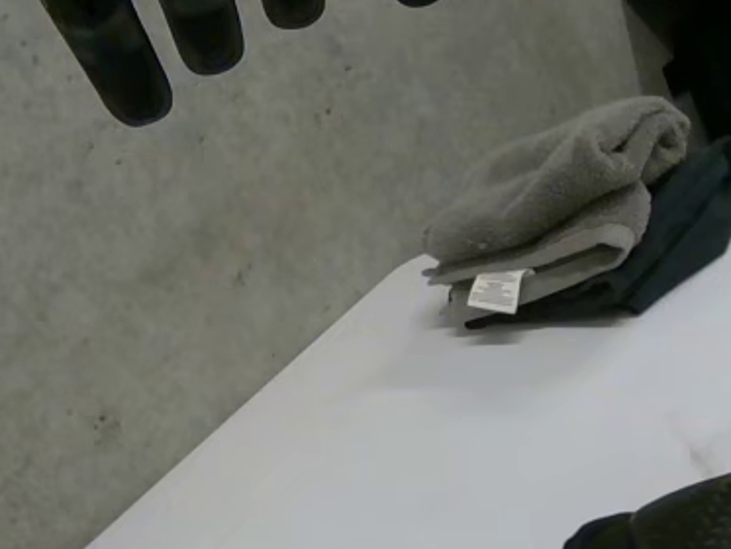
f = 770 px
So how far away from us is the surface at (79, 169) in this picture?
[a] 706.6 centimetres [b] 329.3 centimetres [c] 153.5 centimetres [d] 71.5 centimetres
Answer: [d]
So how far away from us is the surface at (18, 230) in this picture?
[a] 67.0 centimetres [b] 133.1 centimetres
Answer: [a]
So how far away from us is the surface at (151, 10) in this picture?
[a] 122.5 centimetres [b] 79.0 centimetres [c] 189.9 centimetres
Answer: [b]
